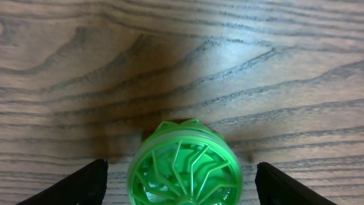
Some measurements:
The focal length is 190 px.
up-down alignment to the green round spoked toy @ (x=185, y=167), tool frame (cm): up by 1.3
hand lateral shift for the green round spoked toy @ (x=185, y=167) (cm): right by 0.2
